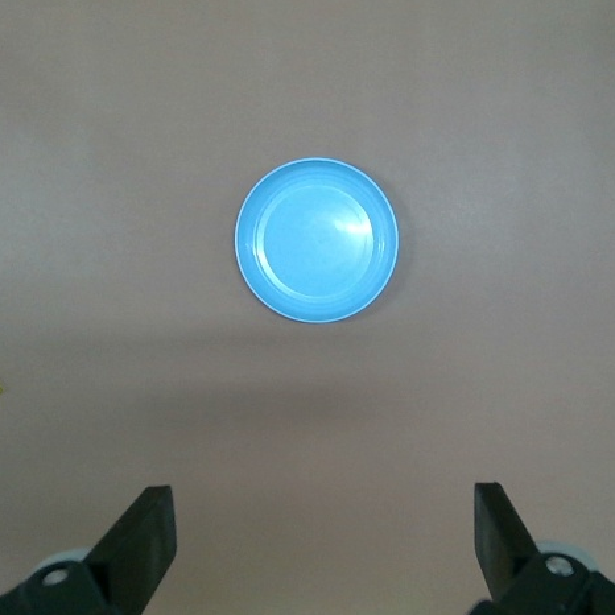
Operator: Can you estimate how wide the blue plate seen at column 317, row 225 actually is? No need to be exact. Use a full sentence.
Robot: The blue plate seen at column 317, row 225 is roughly 197 millimeters across.
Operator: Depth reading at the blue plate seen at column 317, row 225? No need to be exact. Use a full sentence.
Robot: The estimated depth of the blue plate seen at column 317, row 225 from the camera is 633 millimeters.
